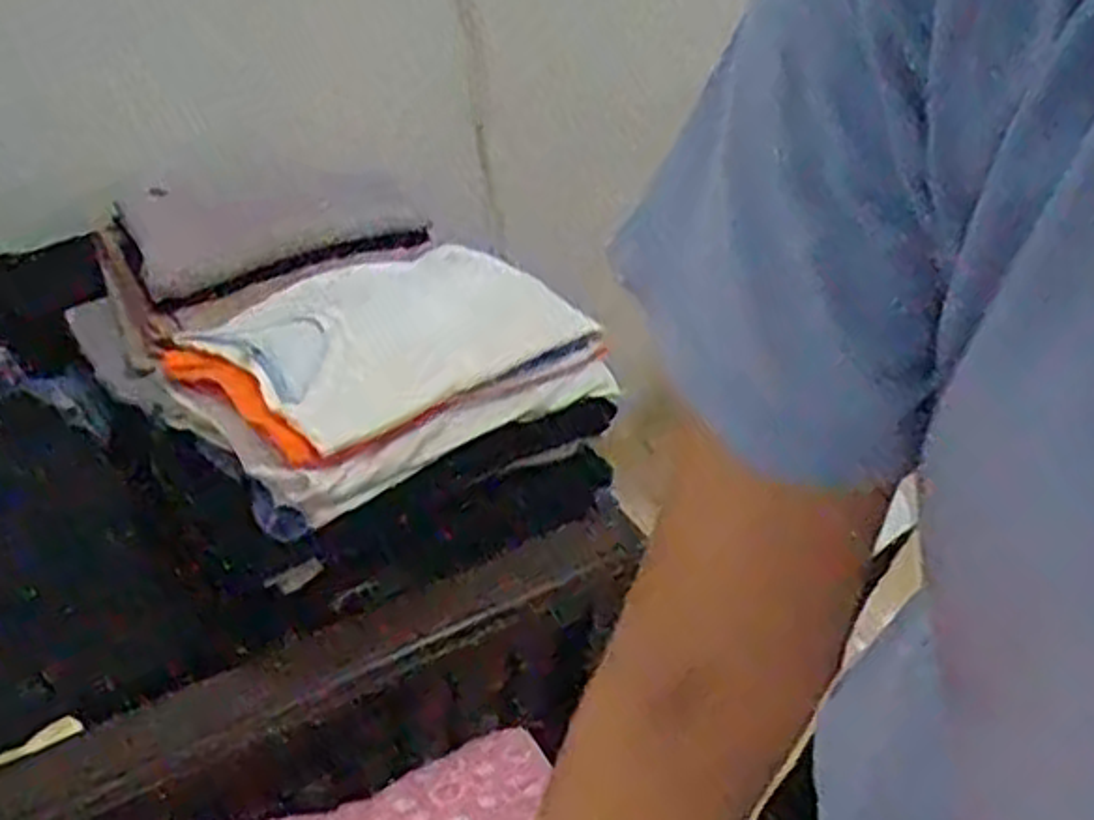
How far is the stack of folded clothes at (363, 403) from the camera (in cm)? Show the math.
Endpoints: (222, 439), (560, 296)
Physical size ≈ 30.0 cm
Size in pixels = √((560 - 222)² + (439 - 296)²) = 367 px
Focal length ≈ 1120 px
Depth = focal length × physical size / size in pixels = 1120 × 30.0 / 367 = 91.6 cm
